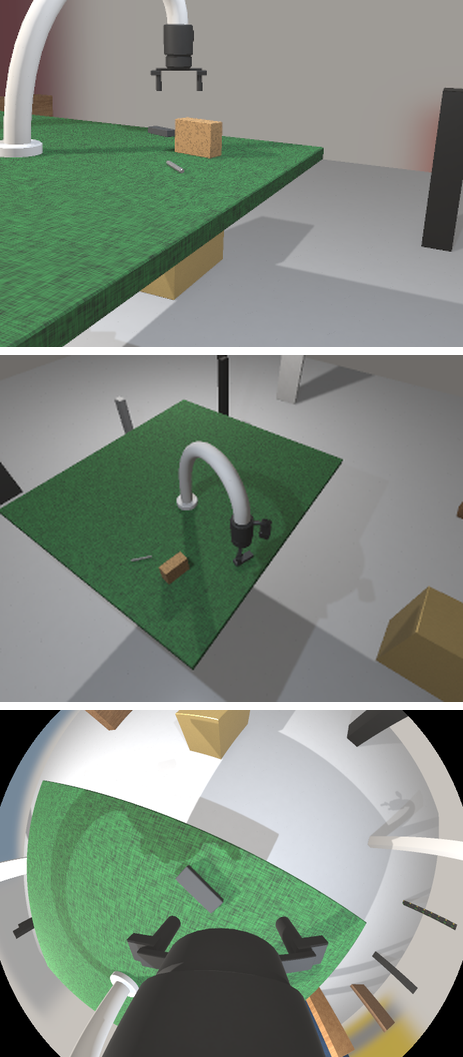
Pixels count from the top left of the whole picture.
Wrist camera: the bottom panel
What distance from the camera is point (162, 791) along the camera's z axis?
967mm

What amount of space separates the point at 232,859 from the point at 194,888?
0.235ft

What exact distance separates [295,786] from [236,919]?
4.033ft

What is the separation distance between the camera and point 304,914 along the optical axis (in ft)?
0.819

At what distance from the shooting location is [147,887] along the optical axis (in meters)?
0.232

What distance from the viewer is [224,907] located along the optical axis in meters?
0.242

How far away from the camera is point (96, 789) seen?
35.25 inches

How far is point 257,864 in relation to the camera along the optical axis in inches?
9.00

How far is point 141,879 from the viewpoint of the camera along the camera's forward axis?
0.229 m

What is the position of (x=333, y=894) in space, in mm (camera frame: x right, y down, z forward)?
(945, 104, 1186)

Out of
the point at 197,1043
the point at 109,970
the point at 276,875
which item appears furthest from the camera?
the point at 109,970

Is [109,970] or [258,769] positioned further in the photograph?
[258,769]

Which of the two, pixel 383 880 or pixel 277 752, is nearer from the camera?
pixel 277 752

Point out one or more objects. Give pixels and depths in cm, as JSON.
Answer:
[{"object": "block", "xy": [199, 889], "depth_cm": 21.8}]

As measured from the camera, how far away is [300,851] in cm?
109.7

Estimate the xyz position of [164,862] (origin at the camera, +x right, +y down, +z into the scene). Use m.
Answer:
(-0.107, -0.033, 0.224)

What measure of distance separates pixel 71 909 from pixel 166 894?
1.068 feet

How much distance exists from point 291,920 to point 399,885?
2.474 metres
